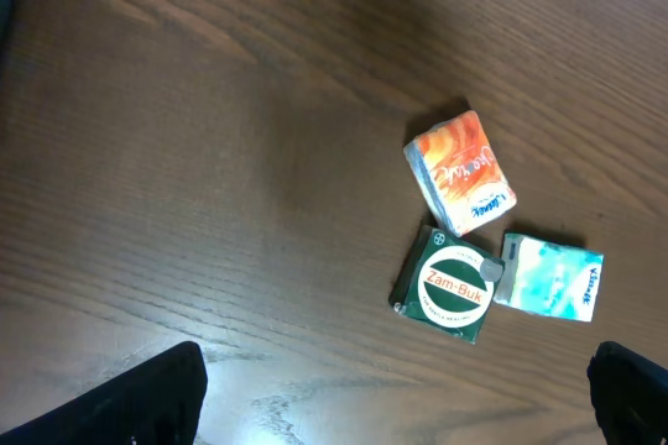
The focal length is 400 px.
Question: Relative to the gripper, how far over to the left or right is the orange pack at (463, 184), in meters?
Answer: For the orange pack at (463, 184): 0.046 meters to the right.

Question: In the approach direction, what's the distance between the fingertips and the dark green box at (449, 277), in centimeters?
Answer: Looks like 15.8 centimeters.

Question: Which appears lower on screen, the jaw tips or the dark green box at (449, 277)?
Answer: The jaw tips are lower in the photo.

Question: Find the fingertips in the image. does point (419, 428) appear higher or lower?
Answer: In the image, point (419, 428) appears lower than the fingertips.

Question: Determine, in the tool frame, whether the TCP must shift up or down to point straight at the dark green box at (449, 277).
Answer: For pointing at the dark green box at (449, 277), the required vertical shift in the gripper frame is down.

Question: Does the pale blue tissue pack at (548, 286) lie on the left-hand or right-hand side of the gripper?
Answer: right

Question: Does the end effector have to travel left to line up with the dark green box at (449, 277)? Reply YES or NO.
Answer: NO

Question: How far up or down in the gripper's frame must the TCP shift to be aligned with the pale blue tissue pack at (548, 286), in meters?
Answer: The up/down offset of the pale blue tissue pack at (548, 286) from the tool axis, in the gripper's own frame, is 0.095 meters down.

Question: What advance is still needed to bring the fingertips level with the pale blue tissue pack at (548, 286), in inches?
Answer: 6.6 inches along the approach axis.

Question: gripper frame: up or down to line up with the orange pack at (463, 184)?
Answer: In the gripper frame, the vertical direction toward the orange pack at (463, 184) is down.

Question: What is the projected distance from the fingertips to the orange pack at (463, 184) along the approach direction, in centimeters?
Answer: 18.2 centimeters forward.

